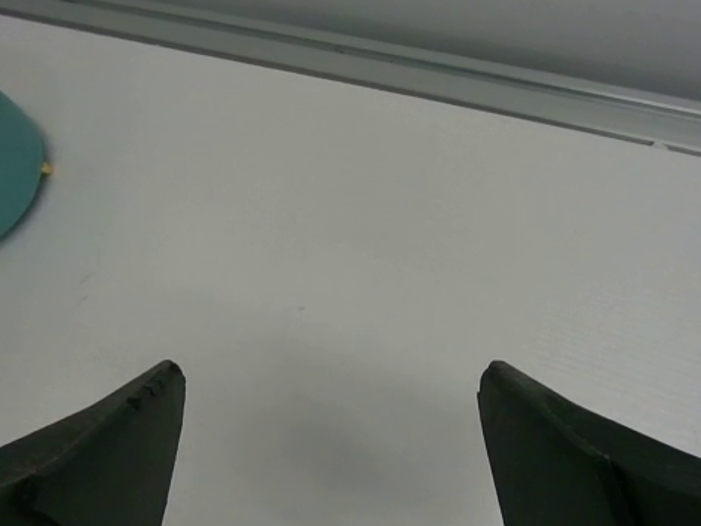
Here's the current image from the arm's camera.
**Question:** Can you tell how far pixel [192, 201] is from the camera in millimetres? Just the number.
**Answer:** 460

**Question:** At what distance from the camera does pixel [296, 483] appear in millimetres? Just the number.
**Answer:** 373

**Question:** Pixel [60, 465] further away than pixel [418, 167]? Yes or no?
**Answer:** No

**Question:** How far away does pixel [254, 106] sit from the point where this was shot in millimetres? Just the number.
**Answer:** 481

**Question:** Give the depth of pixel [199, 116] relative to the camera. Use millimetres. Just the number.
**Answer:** 487

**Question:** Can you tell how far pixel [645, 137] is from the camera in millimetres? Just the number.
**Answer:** 425

